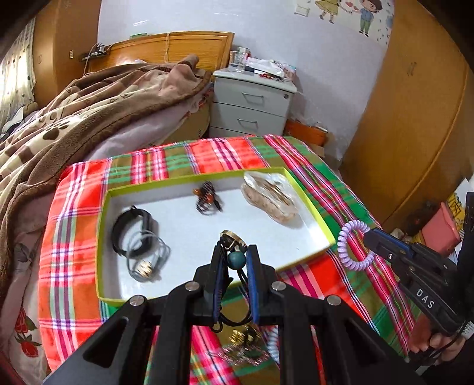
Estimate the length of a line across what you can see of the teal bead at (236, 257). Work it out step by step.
Actual size ≈ 1.2 cm
Edges: (236, 250), (236, 270)
Size in the image = 270 − 250 = 20 px
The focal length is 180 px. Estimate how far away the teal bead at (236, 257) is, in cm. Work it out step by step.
Distance = focal length × actual size / size in the image = 180 × 1.2 / 20 = 10.8 cm
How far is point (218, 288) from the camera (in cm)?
7.7
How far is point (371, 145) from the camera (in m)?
0.881
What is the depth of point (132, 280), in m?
0.165
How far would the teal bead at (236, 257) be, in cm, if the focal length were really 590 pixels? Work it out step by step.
Distance = focal length × actual size / size in the image = 590 × 1.2 / 20 = 35.4 cm
